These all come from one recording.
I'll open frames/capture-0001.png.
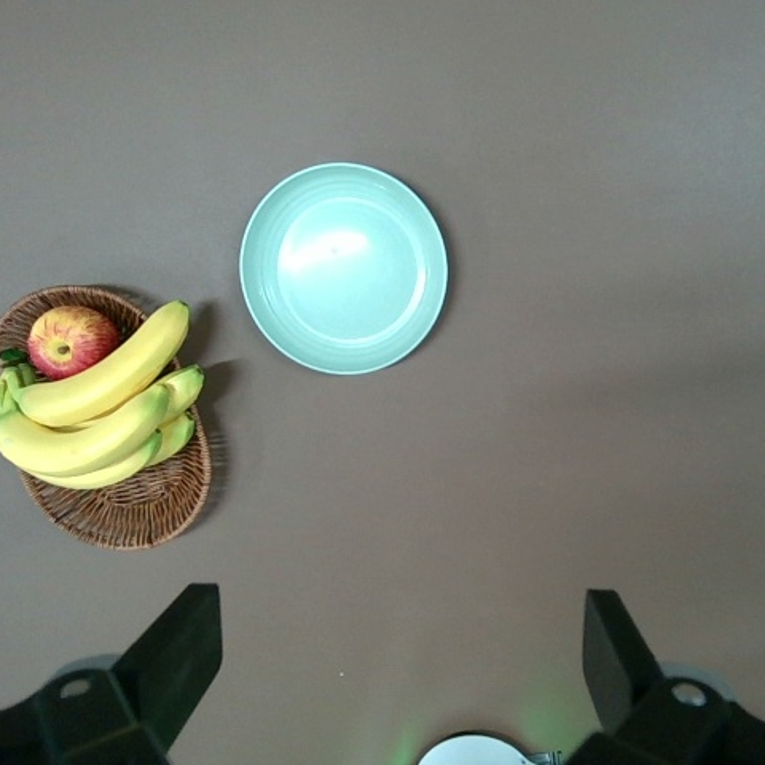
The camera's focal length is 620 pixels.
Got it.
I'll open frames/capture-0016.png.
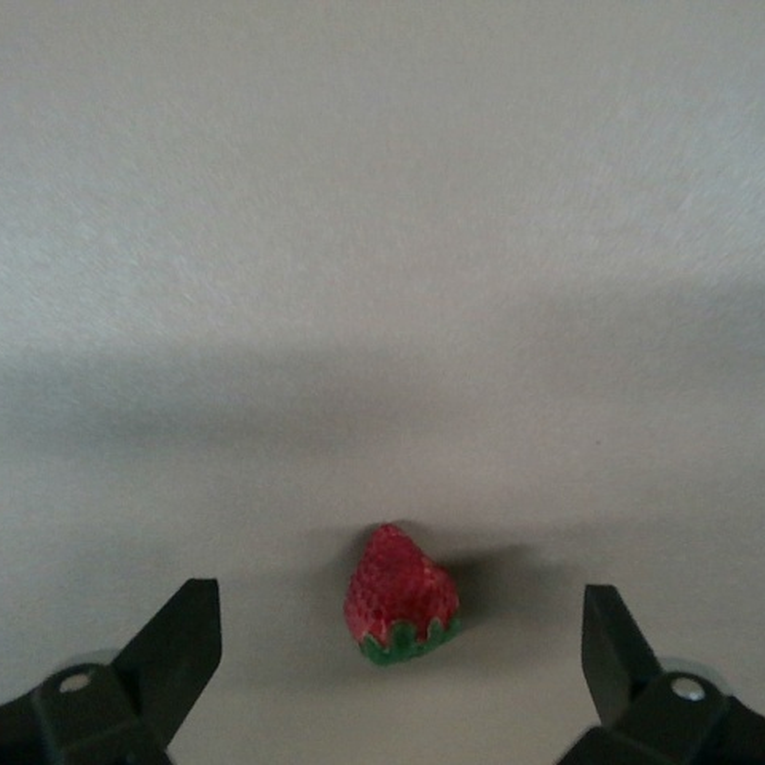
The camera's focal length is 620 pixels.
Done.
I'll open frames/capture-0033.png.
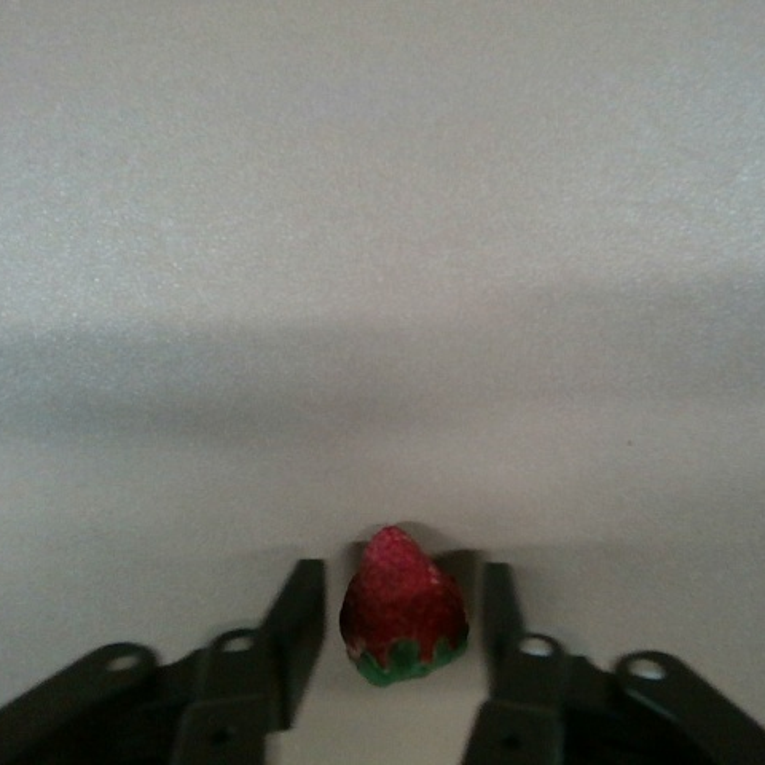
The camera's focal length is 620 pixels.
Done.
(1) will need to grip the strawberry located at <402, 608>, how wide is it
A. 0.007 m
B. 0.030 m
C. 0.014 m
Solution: B
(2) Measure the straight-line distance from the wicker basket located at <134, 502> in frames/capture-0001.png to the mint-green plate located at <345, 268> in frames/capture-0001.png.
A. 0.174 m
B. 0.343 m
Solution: B
